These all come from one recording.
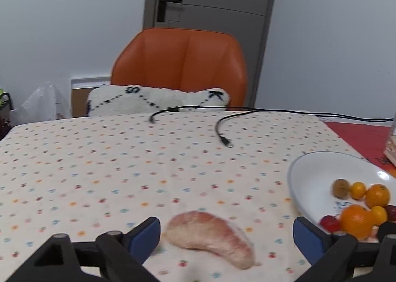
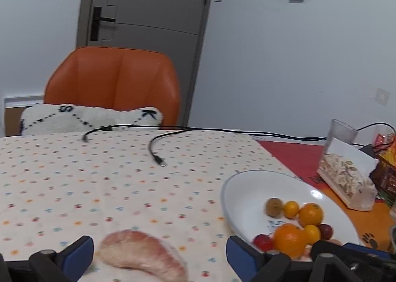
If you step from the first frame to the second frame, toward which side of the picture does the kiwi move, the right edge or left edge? left edge
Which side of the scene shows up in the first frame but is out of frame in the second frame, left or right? left
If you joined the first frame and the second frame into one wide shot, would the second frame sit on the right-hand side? yes
